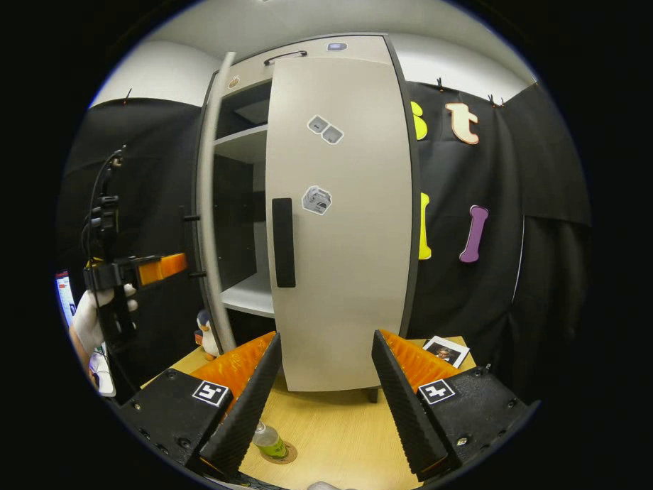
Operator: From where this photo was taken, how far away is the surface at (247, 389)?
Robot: Approximately 7.1 centimeters.
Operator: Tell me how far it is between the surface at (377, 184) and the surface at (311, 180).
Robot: Approximately 9.3 centimeters.
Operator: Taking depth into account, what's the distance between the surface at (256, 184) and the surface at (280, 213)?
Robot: Approximately 44.2 centimeters.
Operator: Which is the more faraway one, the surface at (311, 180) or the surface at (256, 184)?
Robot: The surface at (256, 184).
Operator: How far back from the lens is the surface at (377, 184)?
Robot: Approximately 28.9 centimeters.
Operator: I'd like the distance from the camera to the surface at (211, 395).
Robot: Approximately 5.3 centimeters.
